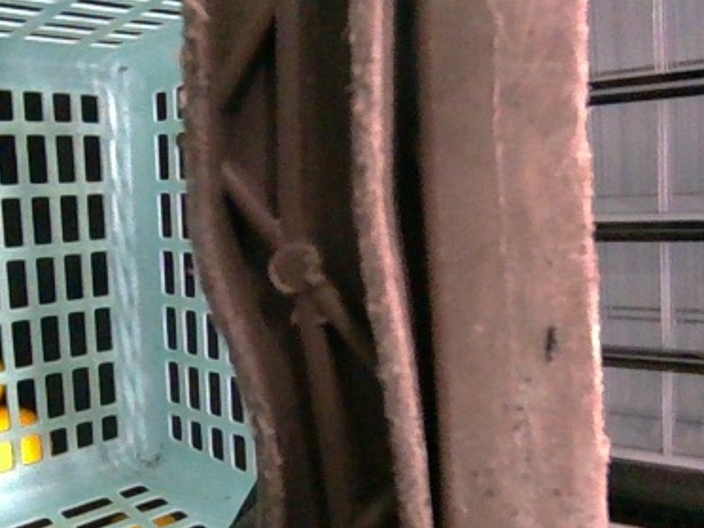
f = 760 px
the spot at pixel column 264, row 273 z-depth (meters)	0.082
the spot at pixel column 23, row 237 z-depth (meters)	0.327
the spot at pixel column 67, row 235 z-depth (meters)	0.341
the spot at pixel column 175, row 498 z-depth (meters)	0.344
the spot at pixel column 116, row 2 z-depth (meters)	0.270
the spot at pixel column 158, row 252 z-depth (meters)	0.354
